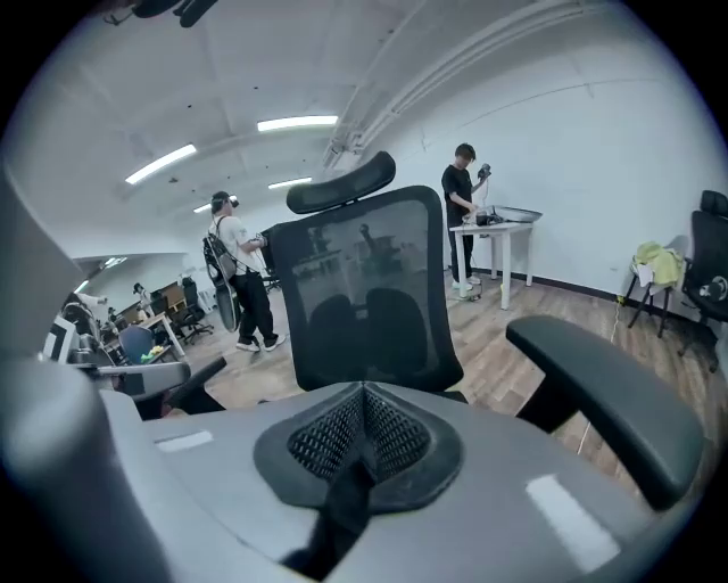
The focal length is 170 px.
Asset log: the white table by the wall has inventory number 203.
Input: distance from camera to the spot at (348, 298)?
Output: About 1.5 feet from the camera.
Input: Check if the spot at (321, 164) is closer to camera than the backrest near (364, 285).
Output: no
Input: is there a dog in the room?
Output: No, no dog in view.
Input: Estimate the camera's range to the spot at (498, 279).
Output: 6.4 feet, roughly.
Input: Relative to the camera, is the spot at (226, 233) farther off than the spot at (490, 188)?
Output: no
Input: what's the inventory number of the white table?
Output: The white table's inventory number is 203.
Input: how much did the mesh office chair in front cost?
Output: Can't tell from a photo.
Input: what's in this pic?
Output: A fisheye view of an office or lab room with a black mesh chair up close, two people standing behind it, and desks, chairs and a white table around them.
